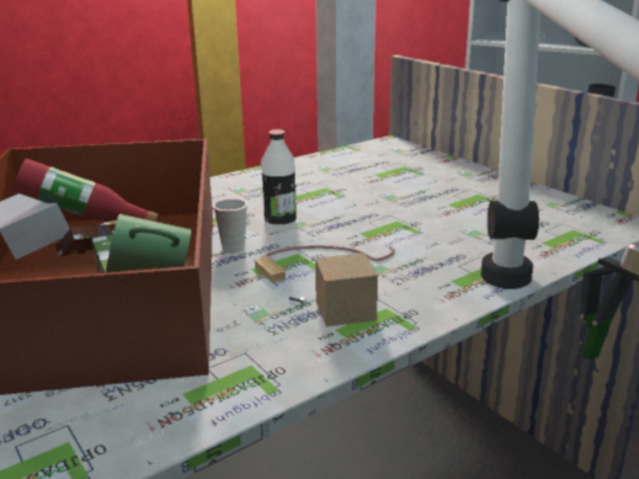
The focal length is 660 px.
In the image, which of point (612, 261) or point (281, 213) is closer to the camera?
point (612, 261)

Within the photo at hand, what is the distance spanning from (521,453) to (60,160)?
4.542 feet

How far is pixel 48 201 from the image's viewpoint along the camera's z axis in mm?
1114

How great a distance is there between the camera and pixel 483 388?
1.977m

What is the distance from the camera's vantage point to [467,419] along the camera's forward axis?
1932mm

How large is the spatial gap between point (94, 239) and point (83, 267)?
4.95 inches

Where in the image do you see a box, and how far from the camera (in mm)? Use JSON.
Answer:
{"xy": [28, 223], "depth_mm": 1102}

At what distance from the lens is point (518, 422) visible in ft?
6.207

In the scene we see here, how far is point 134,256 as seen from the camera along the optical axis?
958mm

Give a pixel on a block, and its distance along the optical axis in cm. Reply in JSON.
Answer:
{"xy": [270, 270], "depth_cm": 118.7}

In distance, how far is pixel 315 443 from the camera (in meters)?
1.852

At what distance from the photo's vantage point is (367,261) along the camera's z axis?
106.6 centimetres

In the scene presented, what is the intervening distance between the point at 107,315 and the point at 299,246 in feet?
1.612

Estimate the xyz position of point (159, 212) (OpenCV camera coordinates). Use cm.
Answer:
(-35.1, -5.9, 145.4)

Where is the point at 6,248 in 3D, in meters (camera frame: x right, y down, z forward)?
(-0.609, 0.017, 1.300)

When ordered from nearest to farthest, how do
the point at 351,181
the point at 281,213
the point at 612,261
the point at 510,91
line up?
the point at 612,261
the point at 510,91
the point at 281,213
the point at 351,181

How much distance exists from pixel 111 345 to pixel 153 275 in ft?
0.396

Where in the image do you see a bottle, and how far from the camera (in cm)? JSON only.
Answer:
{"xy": [74, 193], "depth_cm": 111.3}

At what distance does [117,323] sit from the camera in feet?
2.900

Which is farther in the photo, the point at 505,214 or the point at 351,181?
the point at 351,181
